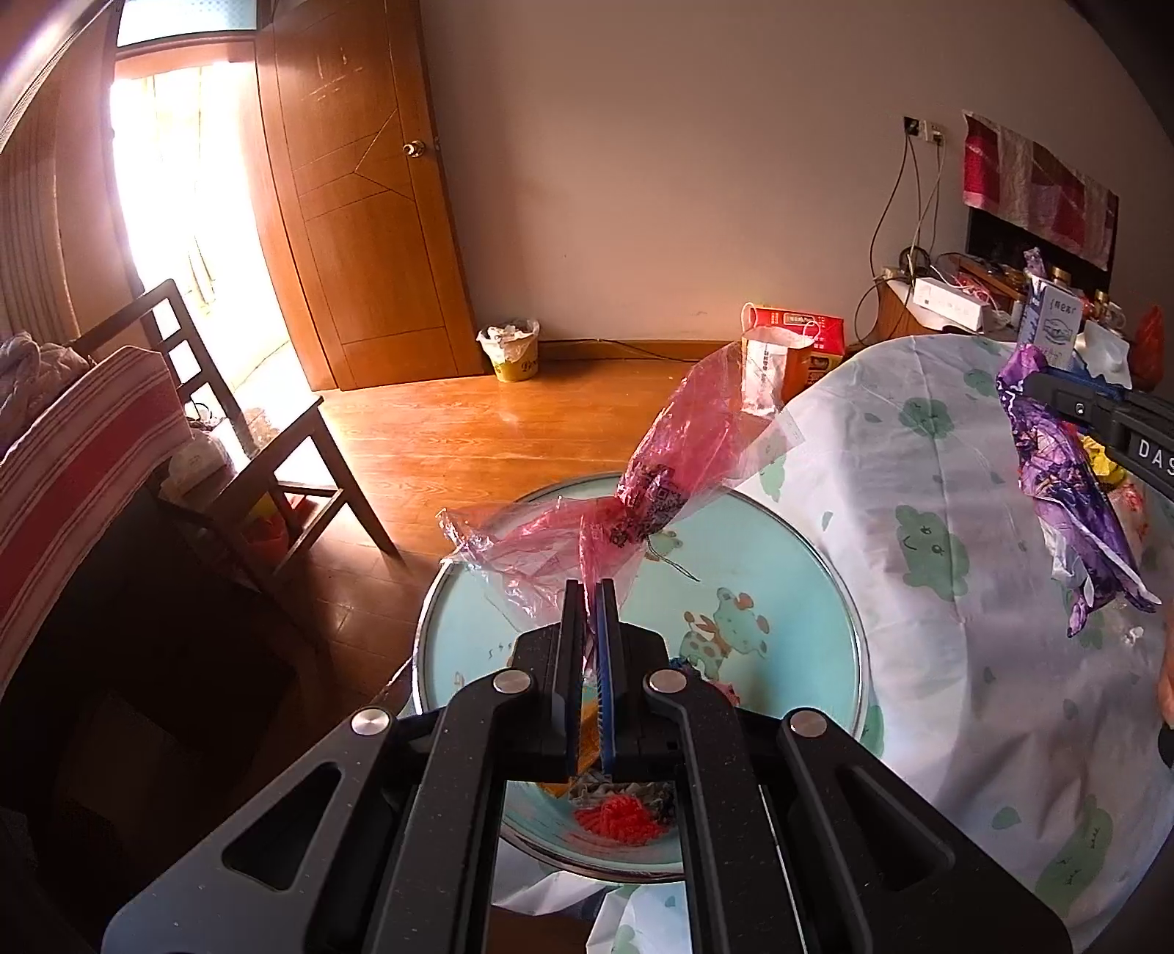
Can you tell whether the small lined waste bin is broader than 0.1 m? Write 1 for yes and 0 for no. 1
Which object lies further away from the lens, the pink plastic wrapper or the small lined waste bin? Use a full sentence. As for the pink plastic wrapper and the small lined waste bin, the farther away is the small lined waste bin.
